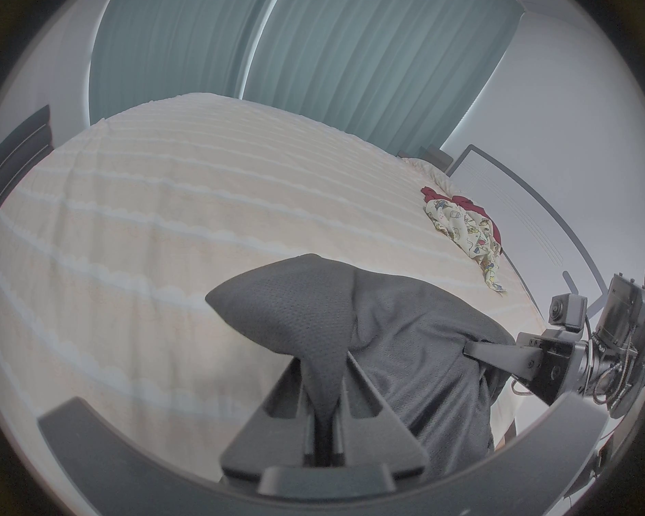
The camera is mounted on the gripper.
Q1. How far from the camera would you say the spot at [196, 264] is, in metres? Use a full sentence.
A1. From where the picture was taken, the spot at [196, 264] is about 0.142 metres away.

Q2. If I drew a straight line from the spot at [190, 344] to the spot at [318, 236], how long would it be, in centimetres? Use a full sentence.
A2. The segment joining the spot at [190, 344] and the spot at [318, 236] has a length of 18.3 centimetres.

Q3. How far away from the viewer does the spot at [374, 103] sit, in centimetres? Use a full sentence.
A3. In this image, the depth of the spot at [374, 103] is roughly 107.6 centimetres.

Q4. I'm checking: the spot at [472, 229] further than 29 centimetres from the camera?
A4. Yes.

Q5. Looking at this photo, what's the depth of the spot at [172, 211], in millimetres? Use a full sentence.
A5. Along the camera's viewing axis, the spot at [172, 211] is 164 millimetres out.

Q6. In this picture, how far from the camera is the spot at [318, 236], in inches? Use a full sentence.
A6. The z-distance from the camera to the spot at [318, 236] is 9.2 inches.

